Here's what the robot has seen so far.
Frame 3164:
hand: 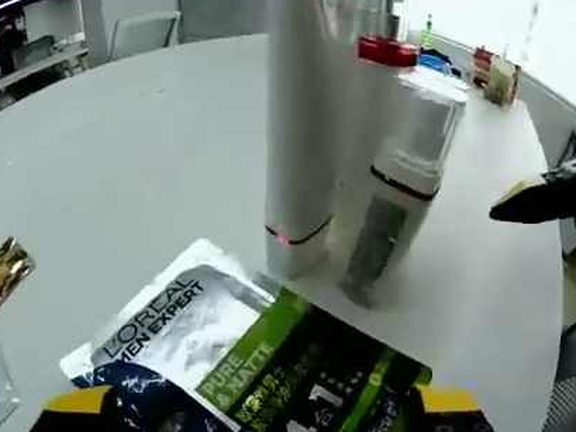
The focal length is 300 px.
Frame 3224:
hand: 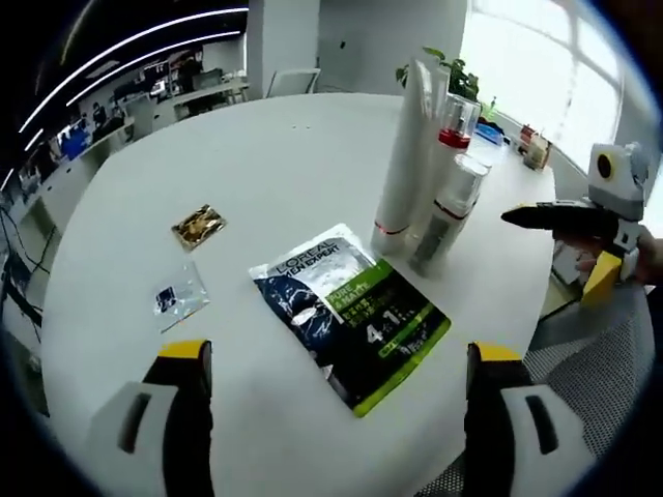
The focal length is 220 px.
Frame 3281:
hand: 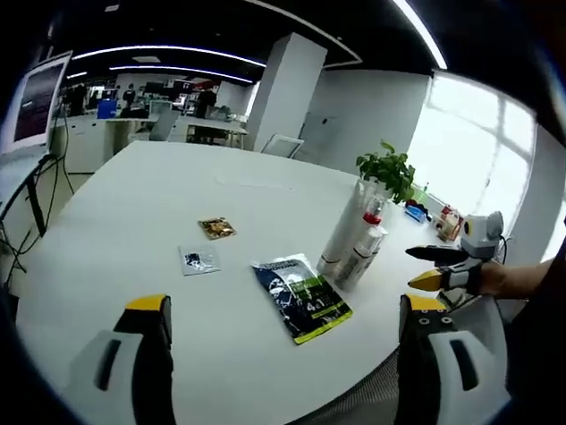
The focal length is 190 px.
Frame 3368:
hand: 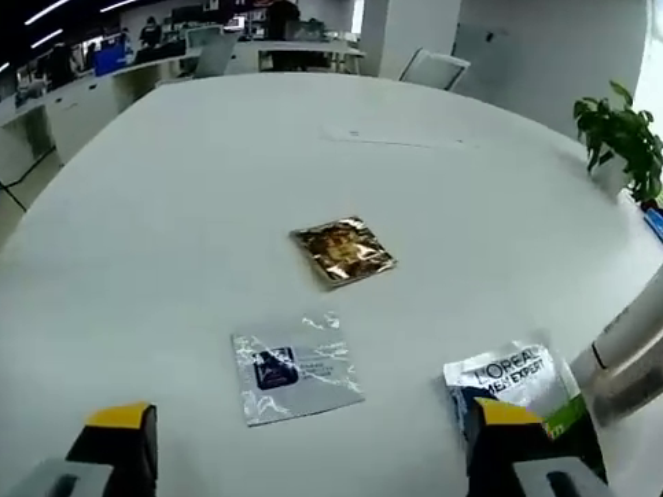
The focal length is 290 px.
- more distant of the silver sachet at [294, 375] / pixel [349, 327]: pixel [349, 327]
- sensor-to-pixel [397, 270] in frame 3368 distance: 8 inches
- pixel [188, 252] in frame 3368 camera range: 8 inches
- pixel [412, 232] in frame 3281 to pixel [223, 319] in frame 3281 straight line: 35 inches
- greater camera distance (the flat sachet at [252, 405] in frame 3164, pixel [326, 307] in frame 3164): pixel [326, 307] in frame 3164
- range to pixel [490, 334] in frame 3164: 6 inches
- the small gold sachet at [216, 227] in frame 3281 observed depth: 15 inches
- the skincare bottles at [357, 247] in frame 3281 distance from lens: 11 inches
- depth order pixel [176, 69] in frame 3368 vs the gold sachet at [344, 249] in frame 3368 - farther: pixel [176, 69] in frame 3368
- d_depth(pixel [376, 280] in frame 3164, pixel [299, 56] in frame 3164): 2 inches
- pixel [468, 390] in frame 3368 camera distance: 6 inches
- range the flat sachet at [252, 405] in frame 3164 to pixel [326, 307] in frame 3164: 3 inches
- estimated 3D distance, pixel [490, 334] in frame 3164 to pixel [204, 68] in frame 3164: 26 inches
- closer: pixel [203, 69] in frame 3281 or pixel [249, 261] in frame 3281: pixel [249, 261] in frame 3281
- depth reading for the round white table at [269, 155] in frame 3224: 15 inches
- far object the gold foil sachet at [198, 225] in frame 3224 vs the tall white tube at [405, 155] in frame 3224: the gold foil sachet
